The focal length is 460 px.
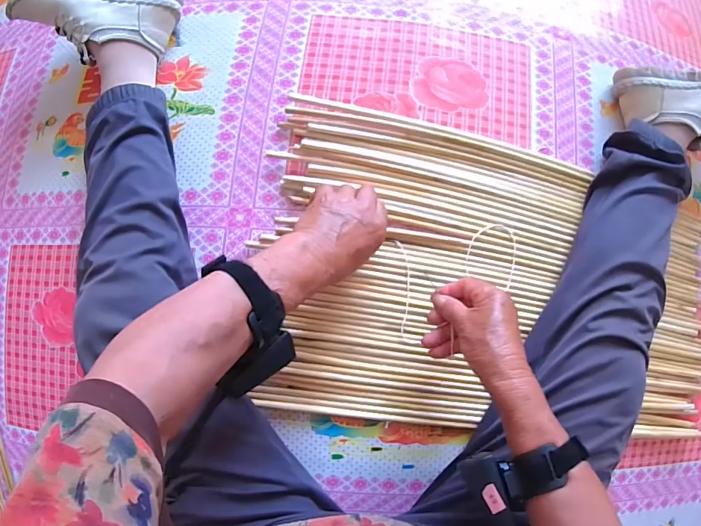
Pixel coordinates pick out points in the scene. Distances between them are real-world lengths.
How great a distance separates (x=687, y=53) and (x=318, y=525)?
0.854 m

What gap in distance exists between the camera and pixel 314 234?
0.405 m

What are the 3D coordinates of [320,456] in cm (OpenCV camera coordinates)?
(-3.7, 21.7, 48.6)

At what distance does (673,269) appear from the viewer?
0.516 metres

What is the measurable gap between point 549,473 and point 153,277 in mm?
382

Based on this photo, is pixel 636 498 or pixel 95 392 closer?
pixel 95 392

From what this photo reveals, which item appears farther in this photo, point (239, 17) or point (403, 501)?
point (239, 17)

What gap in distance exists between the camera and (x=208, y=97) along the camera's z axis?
525mm

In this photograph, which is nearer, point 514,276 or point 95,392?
point 95,392

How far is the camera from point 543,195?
515 mm

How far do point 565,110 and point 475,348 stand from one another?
0.369 m

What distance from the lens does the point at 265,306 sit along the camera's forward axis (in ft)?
1.073

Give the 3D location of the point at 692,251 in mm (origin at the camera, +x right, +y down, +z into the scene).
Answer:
(474, -34, 515)

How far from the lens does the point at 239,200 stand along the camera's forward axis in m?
0.517

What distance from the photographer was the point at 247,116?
523 mm

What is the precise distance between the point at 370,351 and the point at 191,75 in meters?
0.408

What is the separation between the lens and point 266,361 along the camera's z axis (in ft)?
1.190

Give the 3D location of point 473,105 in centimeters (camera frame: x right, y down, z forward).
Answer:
(14.7, -19.8, 53.2)

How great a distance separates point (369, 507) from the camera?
48.0cm

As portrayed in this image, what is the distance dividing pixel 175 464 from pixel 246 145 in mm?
354

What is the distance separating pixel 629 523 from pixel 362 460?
40.2 cm
